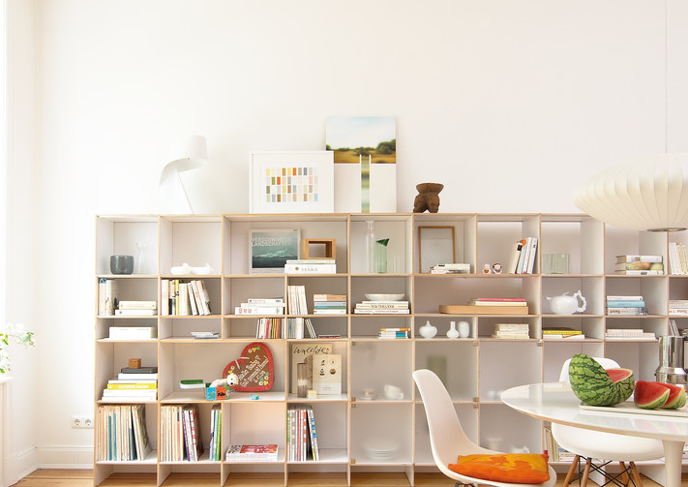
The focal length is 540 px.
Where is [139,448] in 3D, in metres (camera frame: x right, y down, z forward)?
(-1.38, 1.38, 3.55)

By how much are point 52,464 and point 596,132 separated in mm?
4670

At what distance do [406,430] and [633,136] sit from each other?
8.91ft

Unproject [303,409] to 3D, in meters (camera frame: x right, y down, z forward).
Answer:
(-0.29, 1.18, 3.80)

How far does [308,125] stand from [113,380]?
230cm

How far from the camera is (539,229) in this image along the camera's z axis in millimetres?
3713

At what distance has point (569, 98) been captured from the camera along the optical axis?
416 centimetres

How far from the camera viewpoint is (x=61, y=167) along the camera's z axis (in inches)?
158

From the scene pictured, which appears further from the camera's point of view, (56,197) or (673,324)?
(56,197)

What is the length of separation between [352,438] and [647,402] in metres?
2.06

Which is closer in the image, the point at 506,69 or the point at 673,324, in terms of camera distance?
the point at 673,324

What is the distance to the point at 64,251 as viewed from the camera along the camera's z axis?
156 inches

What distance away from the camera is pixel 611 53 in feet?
13.7

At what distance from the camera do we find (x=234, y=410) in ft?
12.6

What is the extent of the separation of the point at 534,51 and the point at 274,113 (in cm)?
198

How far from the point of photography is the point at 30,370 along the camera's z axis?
12.4 feet

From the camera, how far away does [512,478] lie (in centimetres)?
219

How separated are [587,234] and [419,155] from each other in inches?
51.6

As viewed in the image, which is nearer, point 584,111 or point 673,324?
point 673,324

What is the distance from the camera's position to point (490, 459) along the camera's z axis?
2416 millimetres

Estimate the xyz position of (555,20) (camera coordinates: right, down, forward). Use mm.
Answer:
(1563, -1635, 4194)
